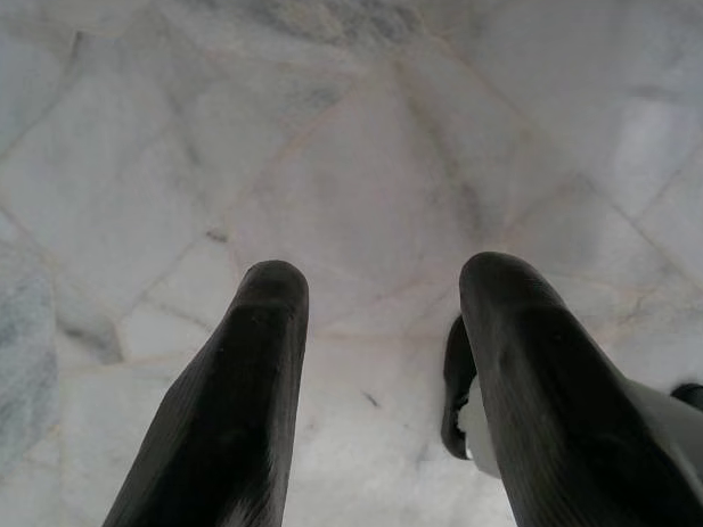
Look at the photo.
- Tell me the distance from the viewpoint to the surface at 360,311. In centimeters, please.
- 65.4 cm.
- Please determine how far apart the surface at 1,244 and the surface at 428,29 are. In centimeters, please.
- 71.9 cm.
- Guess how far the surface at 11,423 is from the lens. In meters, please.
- 0.702 m.
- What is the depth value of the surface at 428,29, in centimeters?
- 66.2 cm.
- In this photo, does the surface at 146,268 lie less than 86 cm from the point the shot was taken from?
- Yes.
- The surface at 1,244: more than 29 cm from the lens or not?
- Yes.
